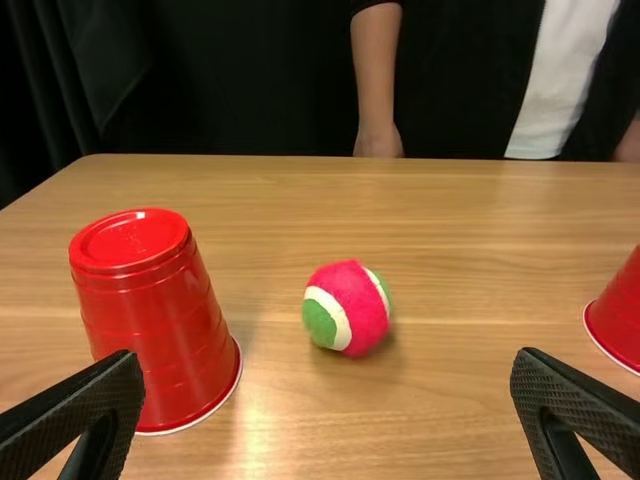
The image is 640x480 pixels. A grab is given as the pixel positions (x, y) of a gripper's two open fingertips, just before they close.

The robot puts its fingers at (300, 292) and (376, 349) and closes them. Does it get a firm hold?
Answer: Yes

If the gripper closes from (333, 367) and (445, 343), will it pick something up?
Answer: No

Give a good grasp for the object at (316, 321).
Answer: [[293, 294], [407, 328]]

